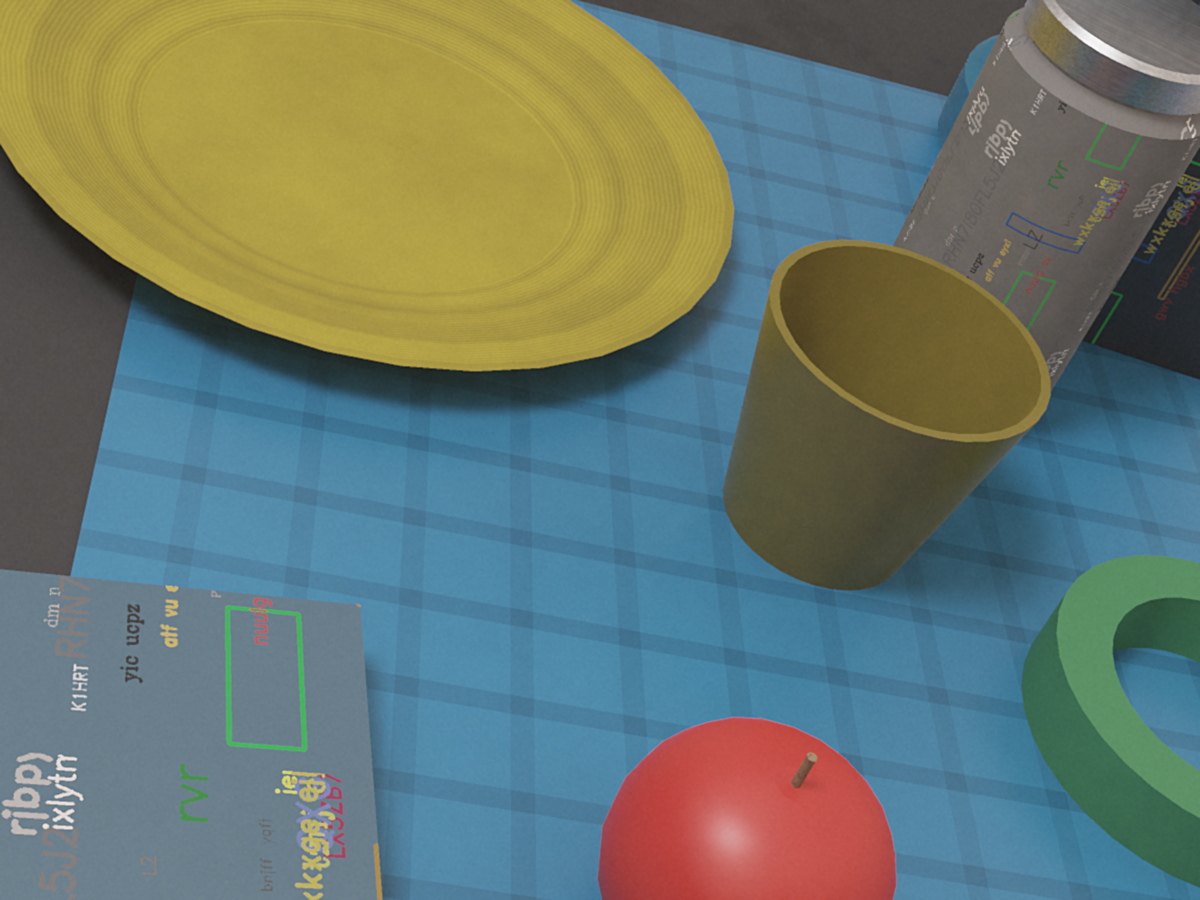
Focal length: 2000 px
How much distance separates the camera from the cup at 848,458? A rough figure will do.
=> It's about 561 mm away.
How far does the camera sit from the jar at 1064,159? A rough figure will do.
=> Maybe 606 mm.
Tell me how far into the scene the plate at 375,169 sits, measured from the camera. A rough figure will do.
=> The plate at 375,169 sits about 685 mm away.
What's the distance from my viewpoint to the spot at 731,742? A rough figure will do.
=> Somewhere near 463 mm.
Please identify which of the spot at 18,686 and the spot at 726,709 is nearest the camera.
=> The spot at 18,686 is closest.
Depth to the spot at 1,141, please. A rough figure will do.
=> 608 mm.
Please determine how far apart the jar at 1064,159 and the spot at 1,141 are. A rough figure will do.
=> The distance is about 323 mm.
